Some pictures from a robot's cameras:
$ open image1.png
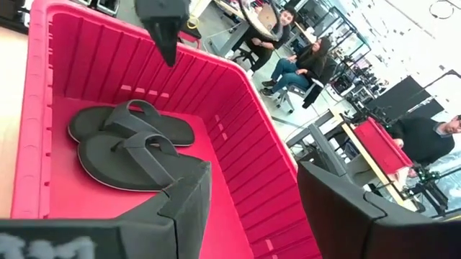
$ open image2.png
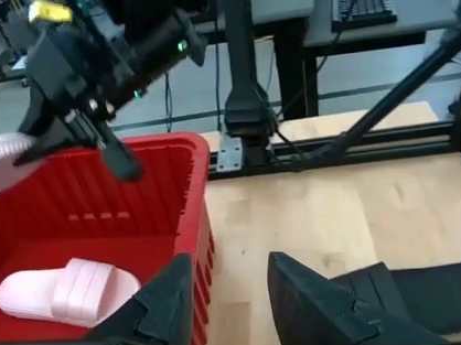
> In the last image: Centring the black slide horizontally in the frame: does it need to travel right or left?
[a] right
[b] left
[b]
